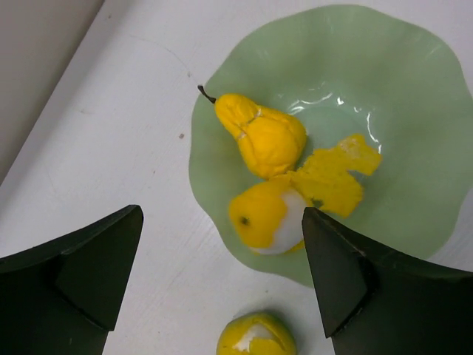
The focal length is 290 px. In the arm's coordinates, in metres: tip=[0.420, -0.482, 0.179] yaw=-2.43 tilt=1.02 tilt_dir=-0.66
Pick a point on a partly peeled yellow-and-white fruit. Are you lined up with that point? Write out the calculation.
Partly peeled yellow-and-white fruit: at (267, 216)
Spot straight below the gripper: (248, 213)
Gap right in the picture ≈ 0.014 m
Gap up in the picture ≈ -0.003 m
Picture right, in the arm's axes = (cos(yaw), sin(yaw)) = (cos(-2.43), sin(-2.43)) = (-0.757, -0.653)
Picture up, in the arm's axes = (-sin(yaw), cos(yaw)) = (0.653, -0.757)
Move = gap right × picture right + gap up × picture up = 0.014 × (-0.757, -0.653) + (-0.003) × (0.653, -0.757) = (-0.013, -0.007) m
Target = tip + move = (0.420, -0.482) + (-0.013, -0.007) = (0.407, -0.489) m
Distance to move = √((-0.013)² + (-0.007)²) = 0.015 m
Lined up (within 0.02 m)? 0.015 < 0.02, so yes
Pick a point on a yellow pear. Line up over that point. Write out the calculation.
Yellow pear: at (264, 134)
Spot straight below the gripper: (248, 213)
Gap right in the picture ≈ 0.005 m
Gap up in the picture ≈ 0.063 m
Picture right, in the arm's axes = (cos(yaw), sin(yaw)) = (cos(-2.43), sin(-2.43)) = (-0.757, -0.653)
Picture up, in the arm's axes = (-sin(yaw), cos(yaw)) = (0.653, -0.757)
Move = gap right × picture right + gap up × picture up = 0.005 × (-0.757, -0.653) + 0.063 × (0.653, -0.757) = (0.037, -0.051) m
Target = tip + move = (0.420, -0.482) + (0.037, -0.051) = (0.457, -0.533) m
Distance to move = √(0.037² + (-0.051)²) = 0.063 m
Already lined up (within 0.02 m)? 0.063 ≥ 0.02, so no
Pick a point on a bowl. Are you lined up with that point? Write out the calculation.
Bowl: at (384, 89)
Spot straight below the gripper: (248, 213)
Gap right in the picture ≈ 0.103 m
Gap up in the picture ≈ 0.106 m
Picture right, in the arm's axes = (cos(yaw), sin(yaw)) = (cos(-2.43), sin(-2.43)) = (-0.757, -0.653)
Picture up, in the arm's axes = (-sin(yaw), cos(yaw)) = (0.653, -0.757)
Move = gap right × picture right + gap up × picture up = 0.103 × (-0.757, -0.653) + 0.106 × (0.653, -0.757) = (-0.009, -0.148) m
Target = tip + move = (0.420, -0.482) + (-0.009, -0.148) = (0.411, -0.630) m
Distance to move = √((-0.009)² + (-0.148)²) = 0.148 m
Lined up (within 0.02 m)? 0.148 ≥ 0.02, so no
